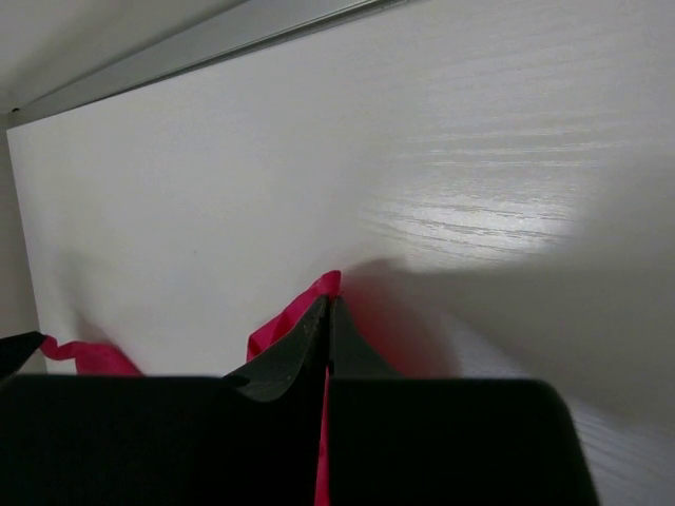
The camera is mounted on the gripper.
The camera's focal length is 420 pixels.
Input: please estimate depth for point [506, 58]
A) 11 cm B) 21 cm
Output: A
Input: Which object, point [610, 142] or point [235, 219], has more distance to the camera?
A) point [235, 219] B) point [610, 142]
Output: A
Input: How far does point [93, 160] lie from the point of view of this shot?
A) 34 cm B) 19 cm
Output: A
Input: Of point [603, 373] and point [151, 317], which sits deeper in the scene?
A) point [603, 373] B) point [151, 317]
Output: B
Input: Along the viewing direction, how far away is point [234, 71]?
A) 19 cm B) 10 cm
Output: A
